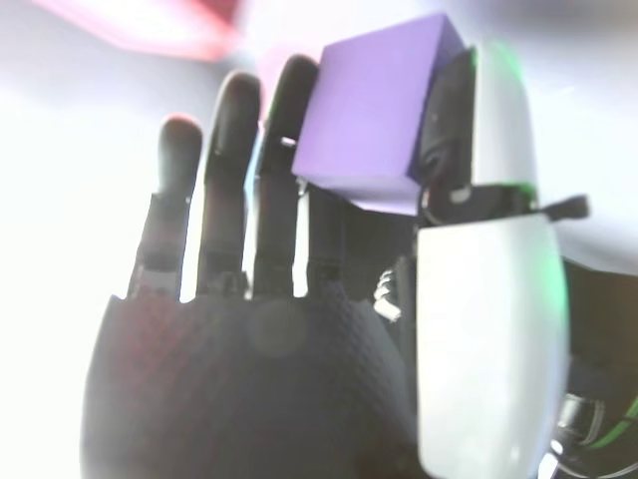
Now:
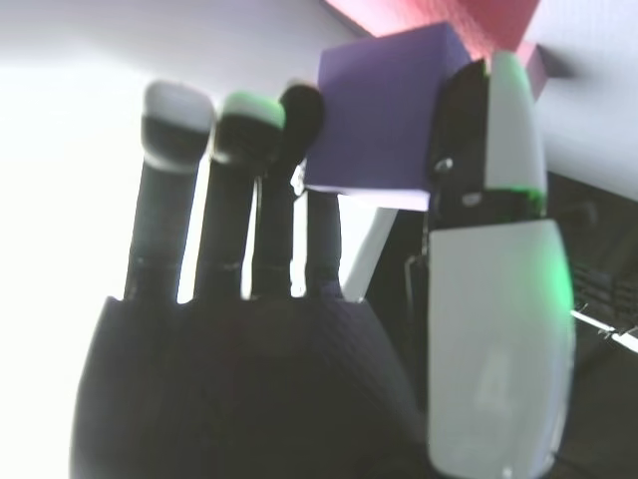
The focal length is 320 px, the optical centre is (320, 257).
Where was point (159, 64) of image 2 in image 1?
out of view
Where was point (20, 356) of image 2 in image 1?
out of view
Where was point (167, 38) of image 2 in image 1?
out of view
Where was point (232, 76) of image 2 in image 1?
[11, 80]
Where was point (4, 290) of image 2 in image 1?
out of view
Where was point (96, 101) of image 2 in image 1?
out of view
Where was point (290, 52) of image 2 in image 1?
[97, 59]
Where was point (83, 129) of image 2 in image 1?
out of view
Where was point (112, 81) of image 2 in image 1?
out of view
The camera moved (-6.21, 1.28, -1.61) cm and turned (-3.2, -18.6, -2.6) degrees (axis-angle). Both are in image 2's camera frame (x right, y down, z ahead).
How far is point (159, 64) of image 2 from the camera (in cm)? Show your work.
Same point in image 1: out of view, so can't triangulate
Depth ≈ 24.6 cm
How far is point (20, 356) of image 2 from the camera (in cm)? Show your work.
Same point in image 1: out of view, so can't triangulate
Depth ≈ 28.8 cm
